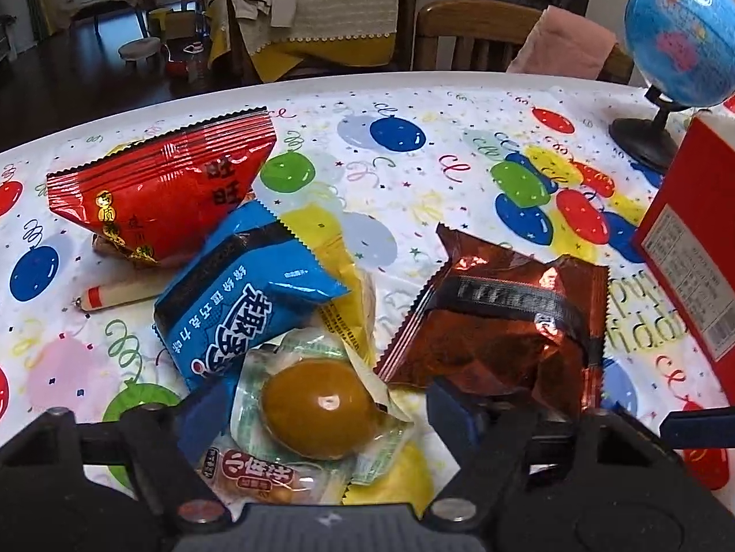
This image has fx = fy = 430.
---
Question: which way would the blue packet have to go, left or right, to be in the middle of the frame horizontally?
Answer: right

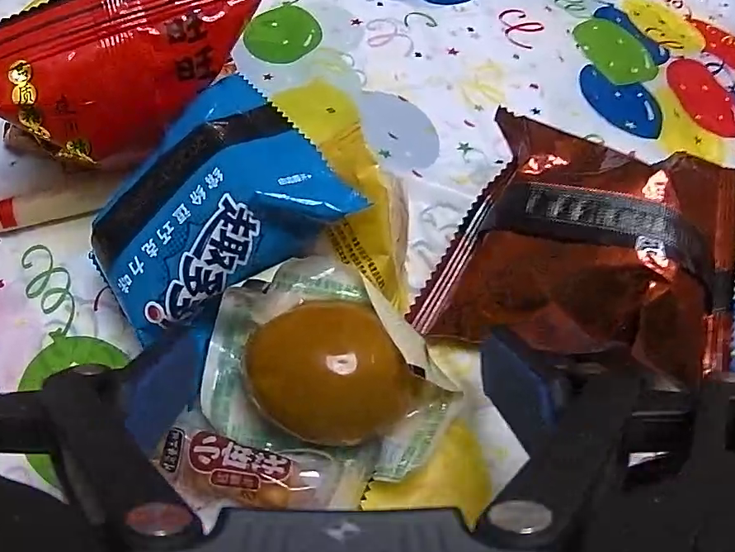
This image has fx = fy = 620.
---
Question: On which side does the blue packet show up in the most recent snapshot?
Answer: left

